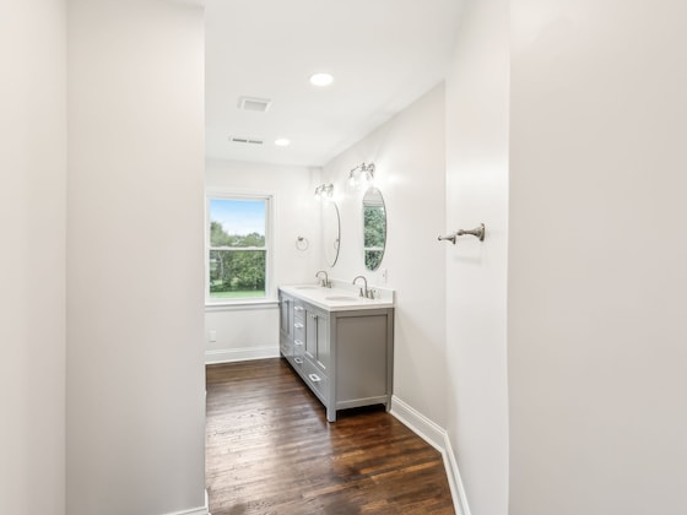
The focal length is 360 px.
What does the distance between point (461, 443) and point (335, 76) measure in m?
2.30

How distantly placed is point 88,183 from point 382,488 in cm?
215

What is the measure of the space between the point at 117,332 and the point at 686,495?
1.77 metres

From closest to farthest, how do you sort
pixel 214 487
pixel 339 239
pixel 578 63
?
pixel 578 63
pixel 214 487
pixel 339 239

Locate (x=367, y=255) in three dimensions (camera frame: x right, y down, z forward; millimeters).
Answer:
(229, -18, 3552)

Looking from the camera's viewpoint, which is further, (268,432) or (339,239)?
(339,239)

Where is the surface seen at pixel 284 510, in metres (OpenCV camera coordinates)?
(-0.31, 1.30, 1.82)

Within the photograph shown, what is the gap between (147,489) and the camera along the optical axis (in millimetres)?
1579

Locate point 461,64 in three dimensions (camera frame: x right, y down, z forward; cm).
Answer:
(58, -96, 180)

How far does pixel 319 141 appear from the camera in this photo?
3.71m

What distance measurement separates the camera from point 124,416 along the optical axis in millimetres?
1535

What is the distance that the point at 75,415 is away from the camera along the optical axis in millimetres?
1462

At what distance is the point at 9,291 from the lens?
3.24 feet

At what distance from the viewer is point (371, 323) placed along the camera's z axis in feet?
9.86

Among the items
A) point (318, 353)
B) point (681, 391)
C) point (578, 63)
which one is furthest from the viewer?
point (318, 353)

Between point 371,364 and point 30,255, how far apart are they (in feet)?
8.00

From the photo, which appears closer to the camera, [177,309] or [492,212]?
[492,212]

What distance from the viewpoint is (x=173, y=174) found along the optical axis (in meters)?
1.60

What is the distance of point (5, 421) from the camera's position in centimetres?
96

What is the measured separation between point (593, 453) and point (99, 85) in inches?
79.0

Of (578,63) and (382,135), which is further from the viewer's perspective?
(382,135)

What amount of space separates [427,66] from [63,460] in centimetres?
279

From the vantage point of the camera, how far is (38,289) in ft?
3.91
